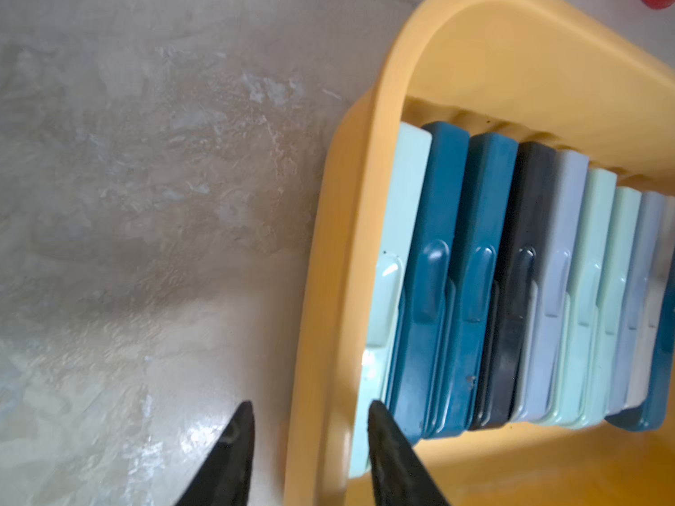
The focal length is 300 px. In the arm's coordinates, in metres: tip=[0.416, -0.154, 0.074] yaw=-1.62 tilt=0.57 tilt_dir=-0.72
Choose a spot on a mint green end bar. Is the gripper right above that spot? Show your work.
Mint green end bar: at (404, 215)
Where the gripper would land: (318, 414)
Error right in the picture ≈ 0.041 m
Error up in the picture ≈ 0.060 m
Picture right, in the arm's axes = (cos(yaw), sin(yaw)) = (cos(-1.62), sin(-1.62)) = (-0.049, -0.999)
Picture up, in the arm's axes = (-sin(yaw), cos(yaw)) = (0.999, -0.049)
Move = error right × picture right + error up × picture up = 0.041 × (-0.049, -0.999) + 0.060 × (0.999, -0.049) = (0.058, -0.044) m
Target = tip + move = (0.416, -0.154) + (0.058, -0.044) = (0.474, -0.198) m
Distance to move = √(0.058² + (-0.044)²) = 0.073 m
Lined up (within 0.02 m)? 0.073 ≥ 0.02, so no
